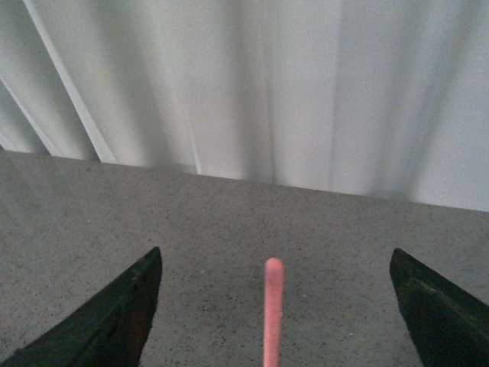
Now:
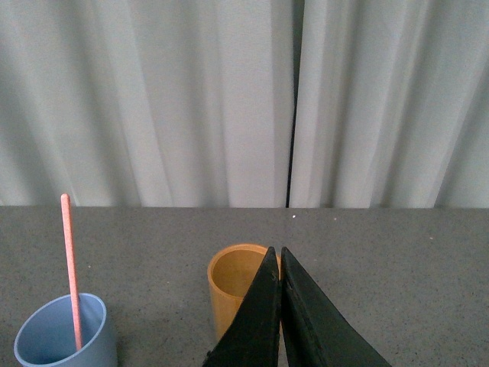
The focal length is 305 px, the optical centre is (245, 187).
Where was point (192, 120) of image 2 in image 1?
[397, 65]
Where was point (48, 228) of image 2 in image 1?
[170, 207]
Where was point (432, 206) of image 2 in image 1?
out of view
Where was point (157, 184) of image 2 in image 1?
[313, 160]
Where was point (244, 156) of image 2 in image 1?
[478, 130]
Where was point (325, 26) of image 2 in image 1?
out of view
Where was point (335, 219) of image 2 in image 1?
out of view
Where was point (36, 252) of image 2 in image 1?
[160, 243]
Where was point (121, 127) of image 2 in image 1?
[273, 73]
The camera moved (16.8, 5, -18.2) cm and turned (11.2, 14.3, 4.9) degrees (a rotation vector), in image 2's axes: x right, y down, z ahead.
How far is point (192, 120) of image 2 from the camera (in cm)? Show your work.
Same point in image 1: (397, 65)
Lens distortion: small
With the camera's turn undone = (397, 65) rotated by (-11.2, -14.3, -4.9) degrees = (298, 129)
Shift in x = 298 - 192 = 106 px
Pixels from centre = 298 - 245 = 53 px
Depth = (focal length × move right - pixels from centre × move ahead) / shift = (305 × 16.8 - 53 × (-18.2)) / 106 = (5124 - (-964.6)) / 106 = 6088.6 / 106 = 57.4 cm
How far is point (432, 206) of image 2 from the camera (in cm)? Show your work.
Same point in image 1: out of view, so can't triangulate
Depth ≈ 64.5 cm
